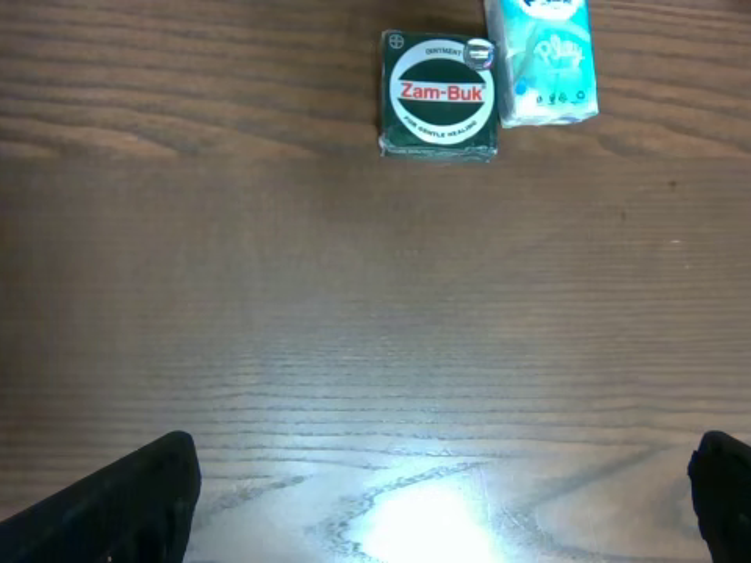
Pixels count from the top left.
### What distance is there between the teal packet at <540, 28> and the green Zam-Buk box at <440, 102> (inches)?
2.6 in.

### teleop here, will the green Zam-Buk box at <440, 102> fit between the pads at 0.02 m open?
No.

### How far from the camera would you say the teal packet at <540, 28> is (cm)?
26.7 cm.

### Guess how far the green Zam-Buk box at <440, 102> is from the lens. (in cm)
27.0 cm.

